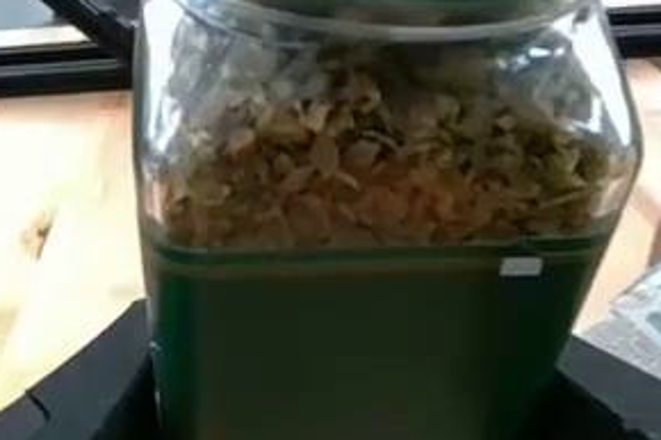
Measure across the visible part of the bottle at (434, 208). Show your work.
Actual span: about 4.2 cm
Opposite edges: (137, 208), (623, 208)
Span in the image = 623 - 137 = 486 px
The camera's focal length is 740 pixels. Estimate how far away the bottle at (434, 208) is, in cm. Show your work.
Distance from the camera = focal length * actual span / span in the image = 740 * 4.2 / 486 = 6.4 cm
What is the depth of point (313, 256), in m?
0.06
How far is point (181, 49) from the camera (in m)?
0.06
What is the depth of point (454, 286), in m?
0.07
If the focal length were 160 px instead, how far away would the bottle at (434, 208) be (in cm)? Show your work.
Distance from the camera = focal length * actual span / span in the image = 160 * 4.2 / 486 = 1.4 cm
